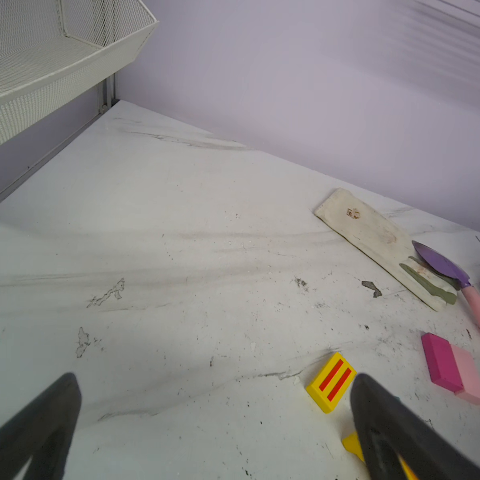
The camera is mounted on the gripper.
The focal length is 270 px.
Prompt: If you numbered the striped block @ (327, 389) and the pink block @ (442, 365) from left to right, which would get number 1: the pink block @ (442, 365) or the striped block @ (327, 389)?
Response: the striped block

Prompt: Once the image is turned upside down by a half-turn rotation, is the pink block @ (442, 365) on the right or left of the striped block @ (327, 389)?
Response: left

